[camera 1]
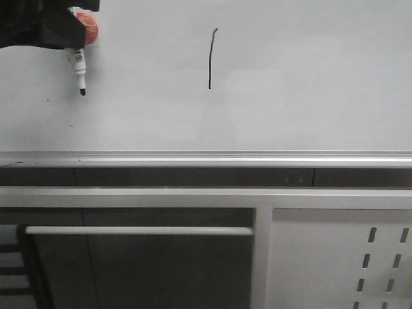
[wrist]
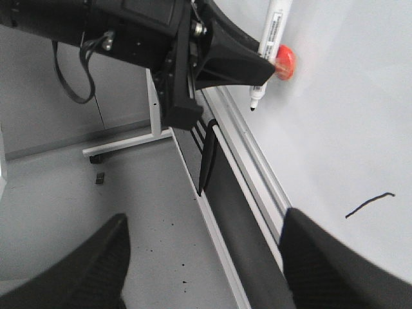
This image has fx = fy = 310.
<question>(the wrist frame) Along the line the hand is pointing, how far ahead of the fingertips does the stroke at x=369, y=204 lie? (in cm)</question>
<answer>11.7 centimeters</answer>
